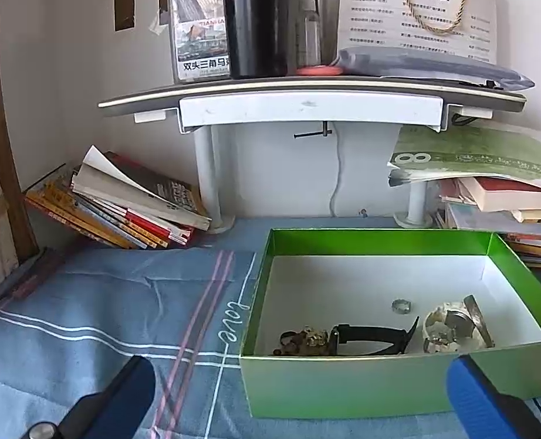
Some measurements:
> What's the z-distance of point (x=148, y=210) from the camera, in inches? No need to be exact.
I'd say 20in.
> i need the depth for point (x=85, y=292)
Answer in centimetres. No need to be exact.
It's roughly 44cm from the lens.
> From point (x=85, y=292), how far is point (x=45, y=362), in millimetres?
134mm
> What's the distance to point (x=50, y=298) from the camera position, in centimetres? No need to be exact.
Somewhere near 44cm.
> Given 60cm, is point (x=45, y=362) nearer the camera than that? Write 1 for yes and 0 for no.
1
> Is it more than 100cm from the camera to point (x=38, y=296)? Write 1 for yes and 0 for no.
0
